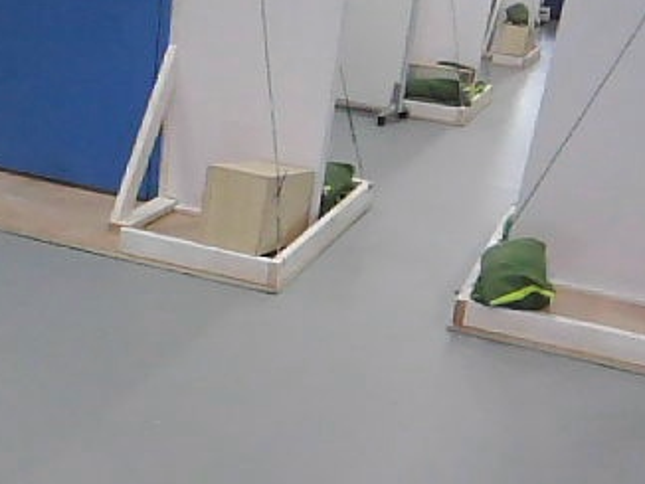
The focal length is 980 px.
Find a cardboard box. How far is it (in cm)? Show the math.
Location: (258, 206)
Opposite edges: (254, 256), (265, 165)
Apparent size = √((265 − 254)² + (256 − 165)²) = 92 px
Physical size ≈ 26.6 cm
Depth = focal length × physical size ÷ apparent size = 980 × 26.6 ÷ 92 = 283.3 cm
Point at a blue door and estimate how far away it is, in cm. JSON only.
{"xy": [46, 44], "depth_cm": 344.7}
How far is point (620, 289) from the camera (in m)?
3.06
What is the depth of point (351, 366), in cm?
247.7
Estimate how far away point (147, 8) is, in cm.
326.0
